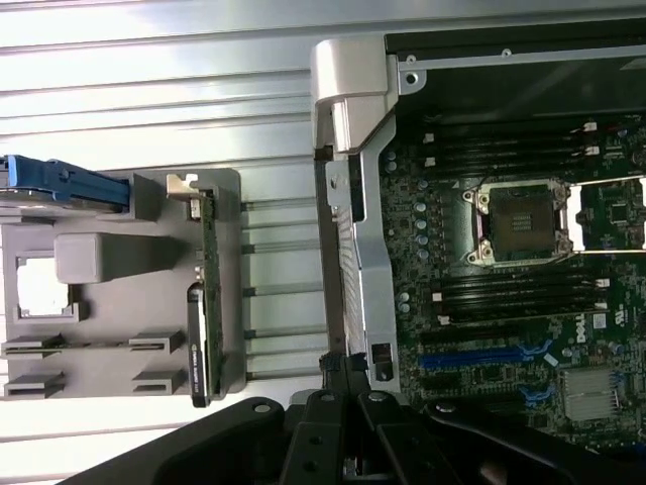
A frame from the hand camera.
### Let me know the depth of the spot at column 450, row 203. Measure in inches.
Roughly 13.8 inches

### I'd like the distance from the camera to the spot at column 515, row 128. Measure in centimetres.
Roughly 35.2 centimetres

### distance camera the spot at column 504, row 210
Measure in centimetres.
Roughly 35.4 centimetres

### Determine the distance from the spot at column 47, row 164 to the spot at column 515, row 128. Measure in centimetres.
Roughly 35.6 centimetres

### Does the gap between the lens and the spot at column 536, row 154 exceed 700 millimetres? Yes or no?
No

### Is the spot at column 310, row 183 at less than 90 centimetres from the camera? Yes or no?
Yes

